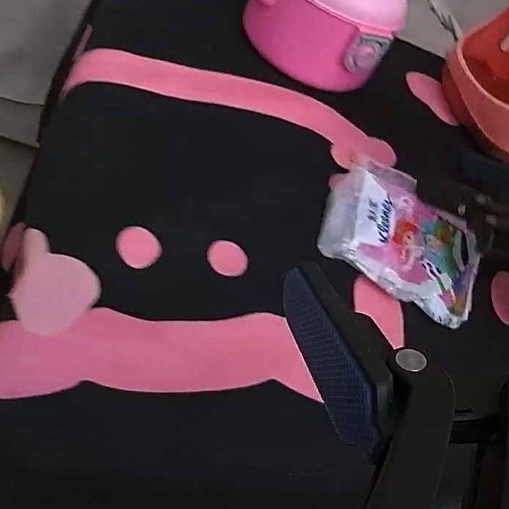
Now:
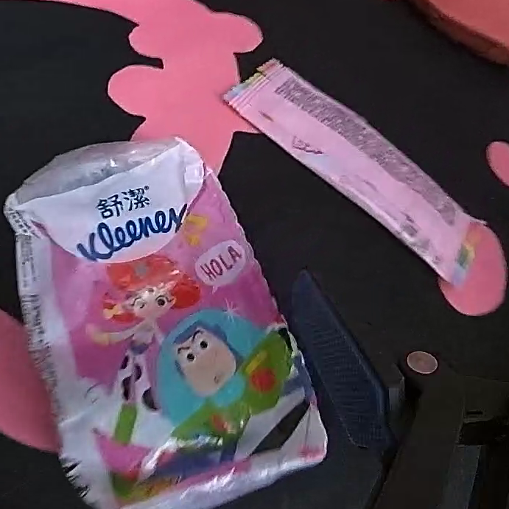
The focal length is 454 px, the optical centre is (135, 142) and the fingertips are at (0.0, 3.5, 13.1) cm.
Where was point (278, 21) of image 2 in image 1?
[401, 145]
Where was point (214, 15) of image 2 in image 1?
[369, 138]
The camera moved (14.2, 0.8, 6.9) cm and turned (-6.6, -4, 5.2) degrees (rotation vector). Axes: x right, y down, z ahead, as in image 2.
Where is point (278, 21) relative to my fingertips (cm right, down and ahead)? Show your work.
Same point in image 1: (401, 145)
Lens distortion: too large to triangulate
Depth ≈ 20.3 cm
Right of the camera ≈ 6.8 cm
Down from the camera ≈ -5.8 cm
Offset = (right, down, depth) − fingertips = (6.8, -5.8, 20.3) − (0.0, 3.5, 13.1) = (6.8, -9.3, 7.2) cm
Between the fingers? no
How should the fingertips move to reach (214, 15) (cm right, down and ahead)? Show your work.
Same point in image 1: (369, 138)
Lens distortion: too large to triangulate
Depth ≈ 20.0 cm
Right of the camera ≈ 3.6 cm
Down from the camera ≈ -5.9 cm
Offset = (right, down, depth) − fingertips = (3.6, -5.9, 20.0) − (0.0, 3.5, 13.1) = (3.6, -9.4, 6.9) cm
Between the fingers? no
